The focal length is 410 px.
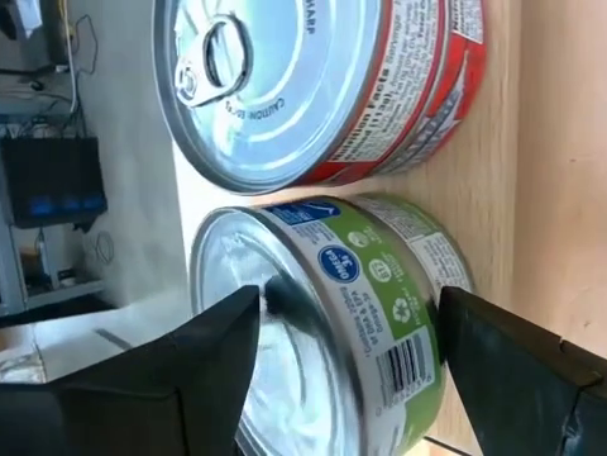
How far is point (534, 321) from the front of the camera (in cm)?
17.0

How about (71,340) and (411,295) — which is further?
(71,340)

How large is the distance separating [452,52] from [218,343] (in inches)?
3.59

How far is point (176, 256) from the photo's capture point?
2041 millimetres

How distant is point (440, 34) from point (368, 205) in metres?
0.054

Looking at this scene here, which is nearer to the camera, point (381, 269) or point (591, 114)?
point (381, 269)

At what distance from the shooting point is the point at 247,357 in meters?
0.084

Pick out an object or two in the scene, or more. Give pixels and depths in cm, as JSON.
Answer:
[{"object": "red-label tin", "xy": [312, 89], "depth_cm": 9.3}, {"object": "green tin", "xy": [325, 322], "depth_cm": 9.2}]

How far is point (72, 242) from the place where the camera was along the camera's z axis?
2834 mm

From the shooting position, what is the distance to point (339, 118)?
0.089 m

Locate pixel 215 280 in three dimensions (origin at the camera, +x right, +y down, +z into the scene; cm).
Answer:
(-2.7, 1.6, 12.8)

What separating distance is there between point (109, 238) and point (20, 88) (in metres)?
1.295

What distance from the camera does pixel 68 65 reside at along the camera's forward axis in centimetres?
251.4

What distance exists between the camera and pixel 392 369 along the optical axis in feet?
0.320

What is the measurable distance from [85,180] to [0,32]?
4.826ft

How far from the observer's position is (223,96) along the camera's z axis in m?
0.118

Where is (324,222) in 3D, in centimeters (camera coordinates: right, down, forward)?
(0.6, -0.2, 11.2)

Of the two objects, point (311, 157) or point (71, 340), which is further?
point (71, 340)
